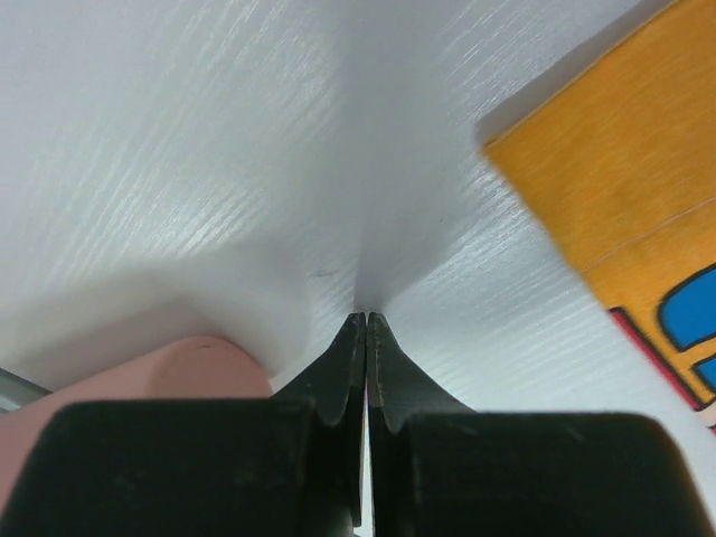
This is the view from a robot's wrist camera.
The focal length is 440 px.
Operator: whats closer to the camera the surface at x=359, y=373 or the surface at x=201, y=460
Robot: the surface at x=201, y=460
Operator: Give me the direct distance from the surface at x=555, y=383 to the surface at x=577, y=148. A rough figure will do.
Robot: approximately 9 cm
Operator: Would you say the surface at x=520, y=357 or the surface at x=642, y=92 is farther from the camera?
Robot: the surface at x=520, y=357
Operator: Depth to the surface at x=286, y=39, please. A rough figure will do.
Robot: approximately 10 cm
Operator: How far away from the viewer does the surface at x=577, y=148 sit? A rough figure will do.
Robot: approximately 10 cm
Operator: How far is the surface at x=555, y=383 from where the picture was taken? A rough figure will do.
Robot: approximately 16 cm
